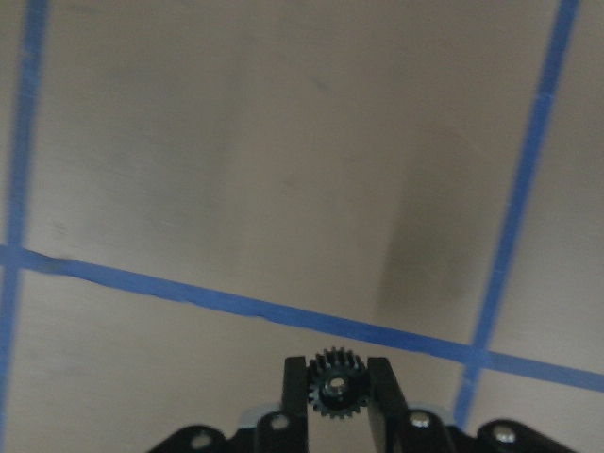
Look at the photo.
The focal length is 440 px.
**For the log: distance between the surface at 413,309 and the surface at 478,328?
a) 0.8 in
b) 1.5 in**
b

**Check whether the distance from the camera to the surface at 545,173 exceeds 20 in.
a) No
b) Yes**
a

**More than 5 in between the camera and the surface at 583,341?
a) Yes
b) No**
a

**How far is the surface at 478,328 from me, looking through this camera?
a) 5.6 in
b) 3.5 in
c) 9.1 in**
c

**Work out how far the surface at 335,231 is from the surface at 583,341.
a) 11.1 in
b) 5.8 in**
b

**Report the depth value at the surface at 413,309.
a) 8.9 in
b) 5.3 in**
a

**Estimate depth: the surface at 335,231.
a) 8.6 in
b) 18.9 in
c) 3.9 in**
a

